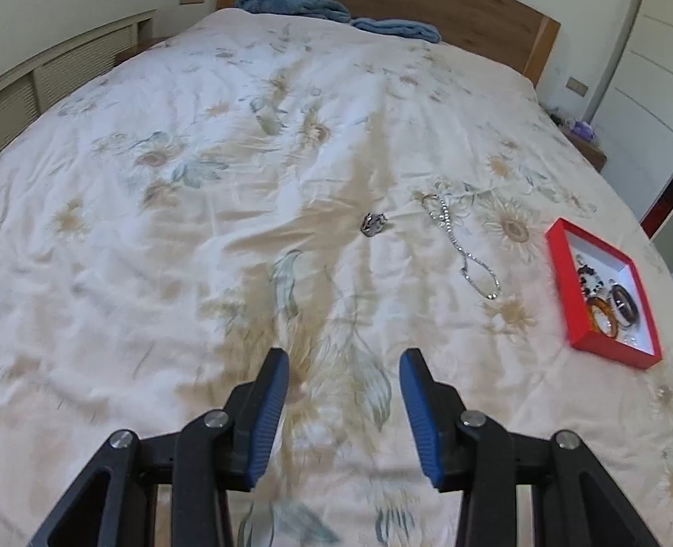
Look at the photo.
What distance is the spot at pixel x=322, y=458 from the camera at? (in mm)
217mm
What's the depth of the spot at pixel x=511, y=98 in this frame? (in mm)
1042mm
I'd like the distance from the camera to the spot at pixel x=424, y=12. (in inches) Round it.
49in
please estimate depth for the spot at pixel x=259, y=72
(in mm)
673mm
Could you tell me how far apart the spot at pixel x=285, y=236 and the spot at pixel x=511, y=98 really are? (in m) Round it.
1.22m
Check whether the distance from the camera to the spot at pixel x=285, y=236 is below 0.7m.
yes
